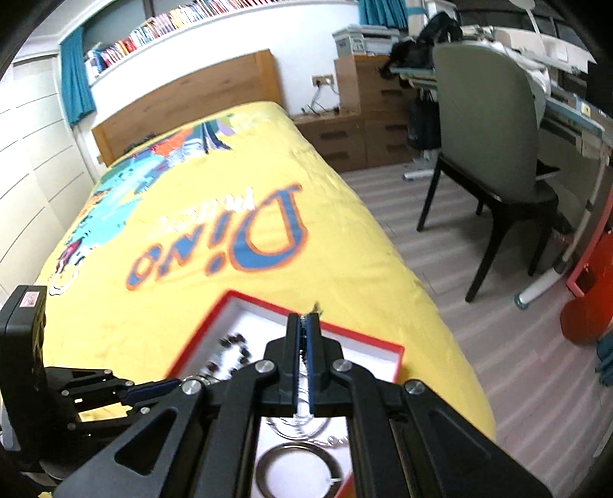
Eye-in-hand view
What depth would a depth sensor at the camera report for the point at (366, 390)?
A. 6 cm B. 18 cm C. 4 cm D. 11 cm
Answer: A. 6 cm
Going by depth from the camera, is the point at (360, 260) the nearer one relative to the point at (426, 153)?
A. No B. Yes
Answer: B. Yes
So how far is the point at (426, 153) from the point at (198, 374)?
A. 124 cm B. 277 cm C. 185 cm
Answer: C. 185 cm
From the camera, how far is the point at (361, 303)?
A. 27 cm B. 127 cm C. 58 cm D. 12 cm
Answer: A. 27 cm
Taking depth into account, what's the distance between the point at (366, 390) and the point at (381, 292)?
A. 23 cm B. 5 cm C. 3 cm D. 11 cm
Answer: A. 23 cm
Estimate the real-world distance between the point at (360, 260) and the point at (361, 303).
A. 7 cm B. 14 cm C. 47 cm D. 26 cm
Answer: A. 7 cm
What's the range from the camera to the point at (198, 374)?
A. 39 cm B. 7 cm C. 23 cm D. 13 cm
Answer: C. 23 cm
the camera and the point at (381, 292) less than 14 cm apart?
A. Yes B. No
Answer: B. No
